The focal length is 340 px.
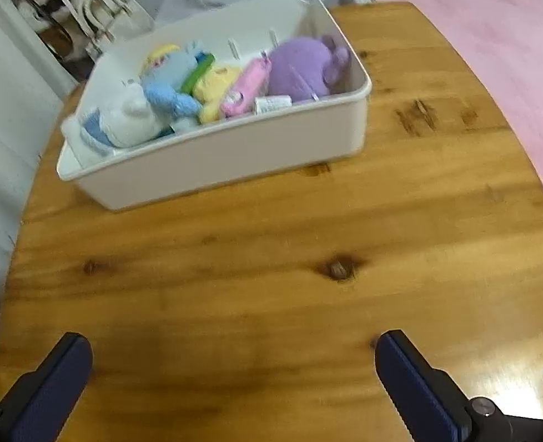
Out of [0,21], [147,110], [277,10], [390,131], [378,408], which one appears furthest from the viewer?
[0,21]

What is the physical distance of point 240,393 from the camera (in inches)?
9.59

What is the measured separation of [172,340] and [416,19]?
0.55 meters

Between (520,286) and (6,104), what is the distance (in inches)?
30.57

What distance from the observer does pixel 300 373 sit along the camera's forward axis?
244mm

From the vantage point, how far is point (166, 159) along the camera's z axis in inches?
11.55

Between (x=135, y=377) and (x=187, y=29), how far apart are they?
42.0 centimetres

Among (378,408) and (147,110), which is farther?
(147,110)

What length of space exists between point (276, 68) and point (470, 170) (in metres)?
0.22

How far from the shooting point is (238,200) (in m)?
0.34

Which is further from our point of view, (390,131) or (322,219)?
(390,131)

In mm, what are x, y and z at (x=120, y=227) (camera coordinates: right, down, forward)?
(-165, 7, 351)

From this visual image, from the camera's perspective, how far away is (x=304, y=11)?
0.40 meters

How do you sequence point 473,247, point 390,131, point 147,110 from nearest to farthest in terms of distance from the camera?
point 473,247 → point 147,110 → point 390,131

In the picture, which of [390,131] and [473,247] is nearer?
[473,247]

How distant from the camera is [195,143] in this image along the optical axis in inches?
11.09

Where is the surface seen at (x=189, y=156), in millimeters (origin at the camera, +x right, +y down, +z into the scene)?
(-72, -57, 295)

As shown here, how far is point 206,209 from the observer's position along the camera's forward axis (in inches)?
13.27

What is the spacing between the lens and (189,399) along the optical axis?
0.25 metres

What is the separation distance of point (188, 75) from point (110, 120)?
0.381 ft

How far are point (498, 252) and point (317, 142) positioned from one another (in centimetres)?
19.1

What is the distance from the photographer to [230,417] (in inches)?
9.24

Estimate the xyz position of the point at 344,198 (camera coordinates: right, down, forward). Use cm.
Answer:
(6.7, -2.1, 31.1)
